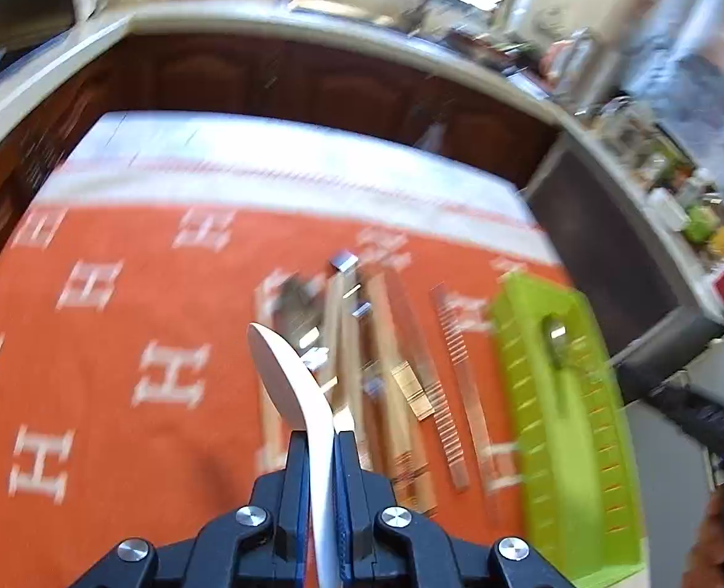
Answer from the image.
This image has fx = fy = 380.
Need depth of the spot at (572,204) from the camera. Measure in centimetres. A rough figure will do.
about 86 centimetres

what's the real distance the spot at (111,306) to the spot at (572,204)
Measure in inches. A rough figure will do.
about 39 inches

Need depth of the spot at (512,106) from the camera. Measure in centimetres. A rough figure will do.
about 86 centimetres

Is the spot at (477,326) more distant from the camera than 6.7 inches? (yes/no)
yes

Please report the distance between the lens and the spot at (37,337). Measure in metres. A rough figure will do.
about 0.20 metres

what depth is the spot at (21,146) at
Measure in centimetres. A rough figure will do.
about 31 centimetres

